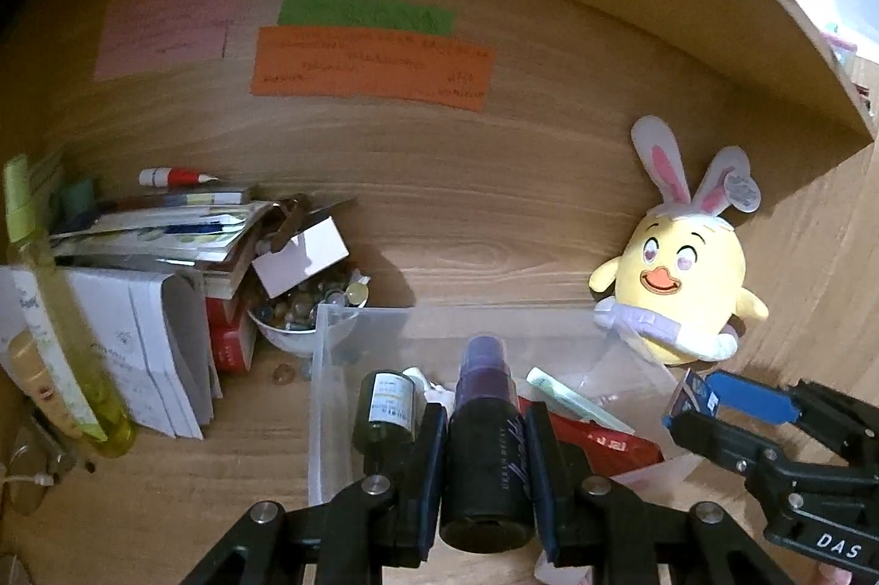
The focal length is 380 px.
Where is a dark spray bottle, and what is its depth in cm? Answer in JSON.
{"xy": [485, 462], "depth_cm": 9.3}
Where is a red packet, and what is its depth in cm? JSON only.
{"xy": [601, 441], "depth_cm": 23.2}
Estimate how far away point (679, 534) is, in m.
0.065
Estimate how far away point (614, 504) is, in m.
0.071
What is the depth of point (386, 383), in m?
0.243
